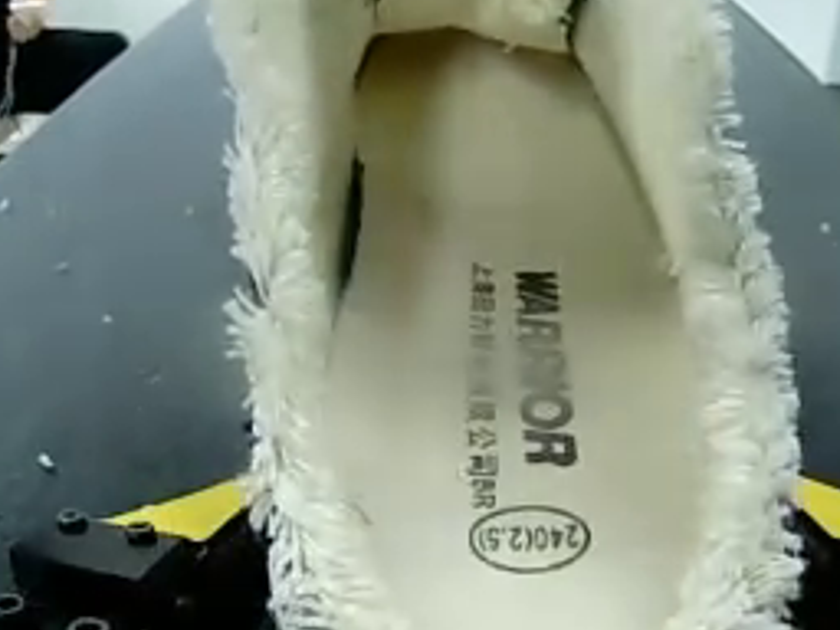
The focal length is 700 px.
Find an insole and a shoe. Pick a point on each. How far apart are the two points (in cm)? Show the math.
Insole: pixel (510, 411), depth ~ 11.3 cm
Shoe: pixel (510, 313), depth ~ 12.7 cm
Gap in the image plane ~ 1.5 cm
Depth gap = 12.7 - 11.3 = 1.4 cm
Total distance = sqrt(gap in the image plane**2 + depth gap**2) = sqrt(1.5**2 + 1.4**2) = 2.1 cm
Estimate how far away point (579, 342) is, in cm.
12.2
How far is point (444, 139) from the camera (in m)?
0.154
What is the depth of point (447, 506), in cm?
10.0
